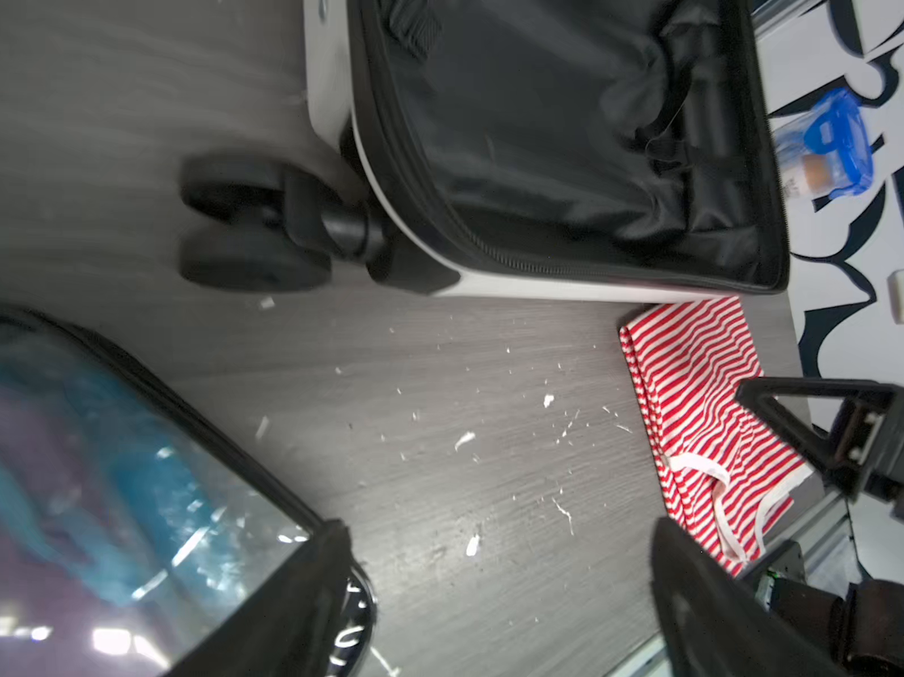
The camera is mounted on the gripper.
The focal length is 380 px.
[INFO] L/R offset from the gripper to the black wheel at (248, 258): Left: 9.2 centimetres
[INFO] the cloth at (728, 468) side-to-side offset from the fingertips: Right: 24.7 centimetres
[INFO] jaw tips to the cloth at (728, 468) forward along the gripper's pointing direction: 22.3 centimetres
